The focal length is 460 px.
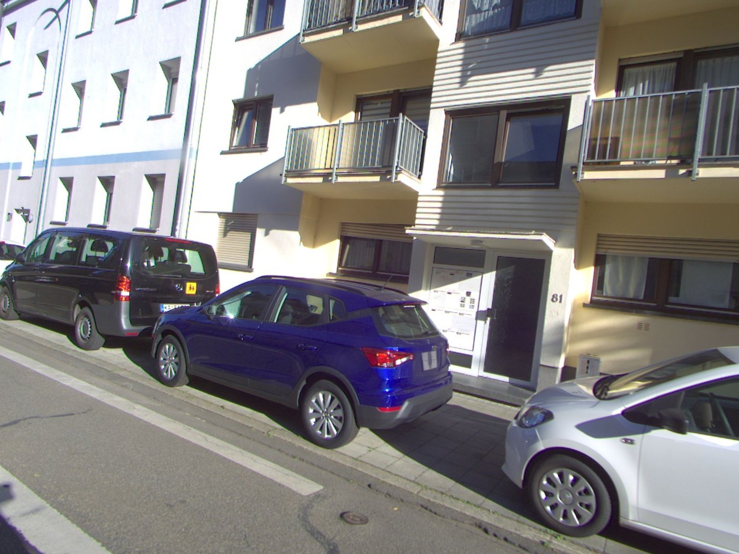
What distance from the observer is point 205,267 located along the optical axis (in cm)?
786

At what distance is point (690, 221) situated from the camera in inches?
262

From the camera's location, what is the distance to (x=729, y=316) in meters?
6.39

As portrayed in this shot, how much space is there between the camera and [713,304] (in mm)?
6585

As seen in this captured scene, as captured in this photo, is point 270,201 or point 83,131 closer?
point 270,201

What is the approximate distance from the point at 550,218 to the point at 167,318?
18.9 feet

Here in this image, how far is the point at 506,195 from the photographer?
24.7ft

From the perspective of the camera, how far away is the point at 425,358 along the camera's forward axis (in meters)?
4.50

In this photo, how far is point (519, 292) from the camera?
24.6ft

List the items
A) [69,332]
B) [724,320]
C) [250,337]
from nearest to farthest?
[250,337], [724,320], [69,332]

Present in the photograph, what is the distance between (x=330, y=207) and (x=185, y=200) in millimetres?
4198

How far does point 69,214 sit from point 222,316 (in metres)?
12.8

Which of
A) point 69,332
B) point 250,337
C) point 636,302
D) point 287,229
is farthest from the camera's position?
point 287,229

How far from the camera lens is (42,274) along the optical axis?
809cm

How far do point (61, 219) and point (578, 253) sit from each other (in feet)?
54.1

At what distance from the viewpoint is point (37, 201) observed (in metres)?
16.5

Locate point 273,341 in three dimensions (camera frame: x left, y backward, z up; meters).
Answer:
(1.01, -4.78, -0.66)

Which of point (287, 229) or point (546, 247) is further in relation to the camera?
point (287, 229)

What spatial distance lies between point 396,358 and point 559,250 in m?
4.10

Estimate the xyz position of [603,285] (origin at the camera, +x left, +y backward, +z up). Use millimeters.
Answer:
(-4559, -8819, -154)

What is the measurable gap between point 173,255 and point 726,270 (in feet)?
30.1

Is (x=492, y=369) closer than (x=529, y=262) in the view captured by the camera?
No

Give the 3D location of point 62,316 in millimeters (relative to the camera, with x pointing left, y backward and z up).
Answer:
(5225, -7804, -661)
